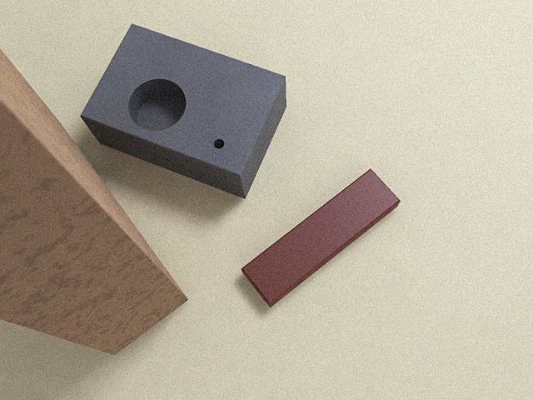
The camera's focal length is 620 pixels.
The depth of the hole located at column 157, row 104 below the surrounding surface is 1.6 cm.
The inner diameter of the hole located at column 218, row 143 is 0.5 cm.
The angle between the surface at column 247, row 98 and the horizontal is 0°.
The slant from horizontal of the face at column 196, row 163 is 89°.
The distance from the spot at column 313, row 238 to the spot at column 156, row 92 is 10.8 cm.
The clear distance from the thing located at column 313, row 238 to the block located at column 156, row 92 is 2.9 cm.
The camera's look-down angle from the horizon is 71°.
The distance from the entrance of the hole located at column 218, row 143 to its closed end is 0.7 cm.
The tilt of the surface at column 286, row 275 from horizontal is 0°.
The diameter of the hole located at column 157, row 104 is 2.8 cm.
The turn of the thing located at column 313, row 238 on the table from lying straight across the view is 38°.
